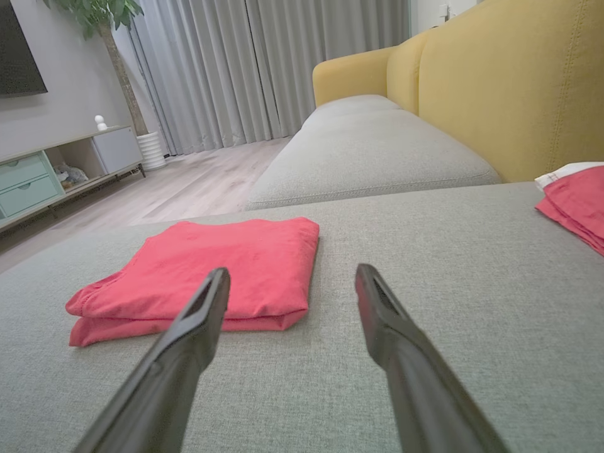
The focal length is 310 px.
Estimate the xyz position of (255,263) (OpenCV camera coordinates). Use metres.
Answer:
(-0.041, 0.032, 0.265)

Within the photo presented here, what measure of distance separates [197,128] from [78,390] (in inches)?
158.40

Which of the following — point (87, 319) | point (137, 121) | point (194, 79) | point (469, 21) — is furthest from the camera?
point (194, 79)

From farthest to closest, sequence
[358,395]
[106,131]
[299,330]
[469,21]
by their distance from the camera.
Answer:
[106,131]
[469,21]
[299,330]
[358,395]

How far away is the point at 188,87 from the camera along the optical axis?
3670 mm

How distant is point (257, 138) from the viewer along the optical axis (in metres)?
3.826

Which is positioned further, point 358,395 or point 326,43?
point 326,43

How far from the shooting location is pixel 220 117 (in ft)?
12.378

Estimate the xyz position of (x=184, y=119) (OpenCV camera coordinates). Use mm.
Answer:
(-1441, -1299, 3822)

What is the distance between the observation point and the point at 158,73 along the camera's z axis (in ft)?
11.938

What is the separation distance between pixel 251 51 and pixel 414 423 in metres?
3.931

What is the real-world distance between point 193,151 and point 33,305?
390.9 centimetres

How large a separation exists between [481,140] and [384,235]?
59.1 cm

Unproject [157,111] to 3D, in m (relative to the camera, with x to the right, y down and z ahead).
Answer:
(-1.764, -1.402, 3.807)

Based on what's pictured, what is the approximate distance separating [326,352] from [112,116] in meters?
3.689

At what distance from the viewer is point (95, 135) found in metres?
2.449

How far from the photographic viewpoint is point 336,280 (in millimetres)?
275

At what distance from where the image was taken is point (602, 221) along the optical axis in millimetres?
268

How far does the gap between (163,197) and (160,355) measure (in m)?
2.358

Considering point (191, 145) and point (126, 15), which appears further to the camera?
point (191, 145)

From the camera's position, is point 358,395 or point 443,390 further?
point 358,395

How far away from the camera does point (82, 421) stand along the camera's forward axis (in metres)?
0.195

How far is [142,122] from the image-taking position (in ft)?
10.585
